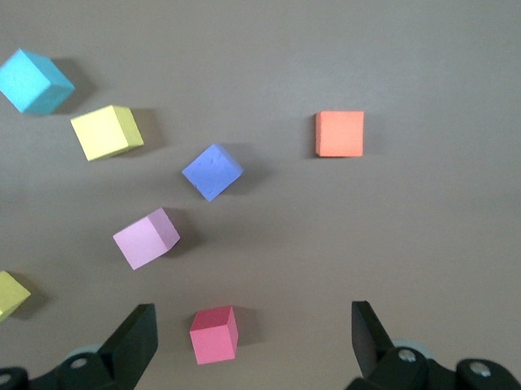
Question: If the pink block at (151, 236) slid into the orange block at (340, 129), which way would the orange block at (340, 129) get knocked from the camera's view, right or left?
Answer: right

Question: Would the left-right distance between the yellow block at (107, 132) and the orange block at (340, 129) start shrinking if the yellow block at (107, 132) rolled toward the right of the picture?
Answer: yes

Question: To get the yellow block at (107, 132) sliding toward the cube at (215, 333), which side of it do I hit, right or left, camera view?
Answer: left

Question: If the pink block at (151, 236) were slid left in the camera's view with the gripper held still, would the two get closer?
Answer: no

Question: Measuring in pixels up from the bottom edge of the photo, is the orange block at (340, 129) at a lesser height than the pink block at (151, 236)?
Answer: no

